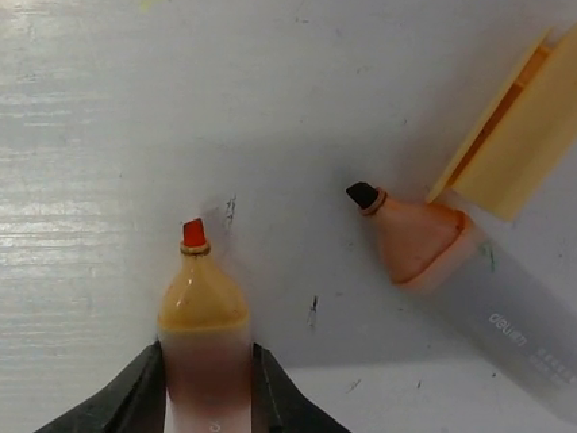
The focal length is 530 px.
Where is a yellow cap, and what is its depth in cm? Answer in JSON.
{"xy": [562, 80], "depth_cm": 10.1}
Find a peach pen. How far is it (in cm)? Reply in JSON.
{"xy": [206, 337], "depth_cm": 13.3}
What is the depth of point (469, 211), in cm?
13.2
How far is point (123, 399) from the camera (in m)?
0.102
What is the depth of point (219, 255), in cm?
13.6
